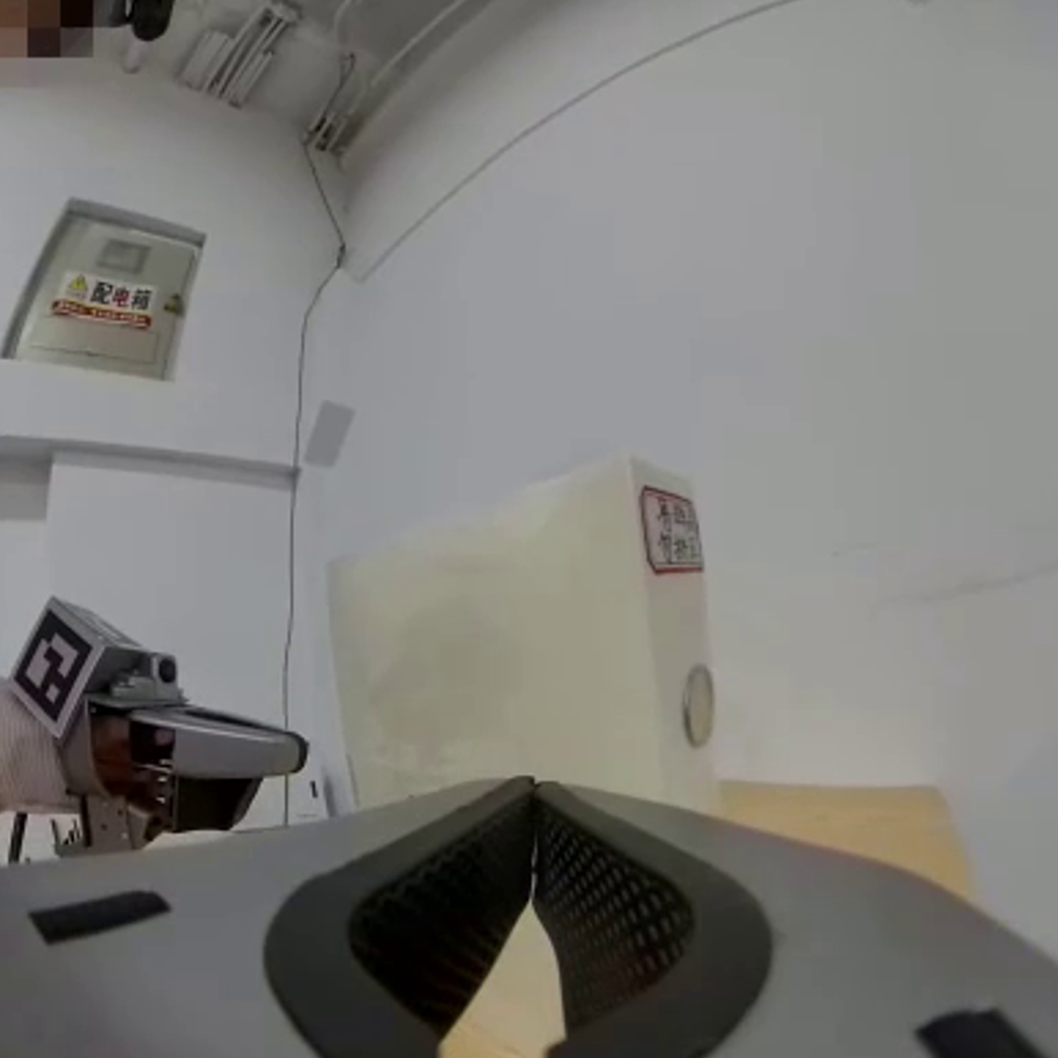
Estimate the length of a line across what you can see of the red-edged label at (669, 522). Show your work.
Physical span: about 2.7 cm
Edges: (666, 491), (676, 573)
Apparent span = sqrt((676 - 666)^2 + (573 - 491)^2) = 83 px
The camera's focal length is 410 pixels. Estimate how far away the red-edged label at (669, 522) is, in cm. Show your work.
Depth = focal length * physical span / apparent span = 410 * 2.7 / 83 = 13.3 cm
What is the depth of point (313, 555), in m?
1.057
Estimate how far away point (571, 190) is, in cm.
62.7
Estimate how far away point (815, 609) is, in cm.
44.3
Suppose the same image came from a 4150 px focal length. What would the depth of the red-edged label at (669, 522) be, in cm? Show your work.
Depth = focal length * physical span / apparent span = 4150 * 2.7 / 83 = 135.0 cm
